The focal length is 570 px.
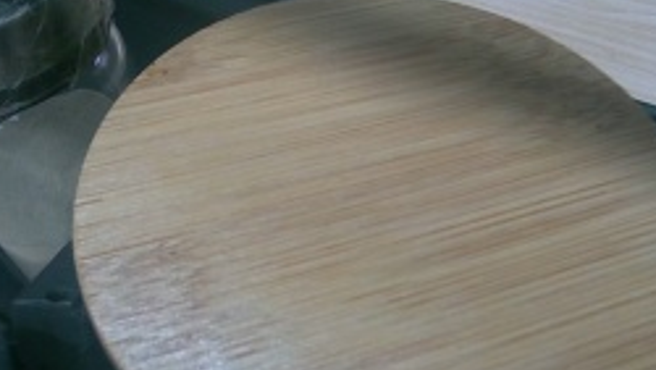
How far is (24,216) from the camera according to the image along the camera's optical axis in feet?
0.477

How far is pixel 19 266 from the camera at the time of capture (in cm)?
17.2

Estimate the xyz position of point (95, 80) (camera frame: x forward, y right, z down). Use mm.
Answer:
(129, -53, -24)

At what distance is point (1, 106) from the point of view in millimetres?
115

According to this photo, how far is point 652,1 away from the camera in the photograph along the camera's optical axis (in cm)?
31.1

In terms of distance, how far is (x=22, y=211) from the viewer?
144 mm

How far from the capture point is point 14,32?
0.351ft

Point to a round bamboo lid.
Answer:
(392, 245)

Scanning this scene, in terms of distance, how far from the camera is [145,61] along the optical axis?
25.7cm

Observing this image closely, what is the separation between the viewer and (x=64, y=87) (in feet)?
0.399
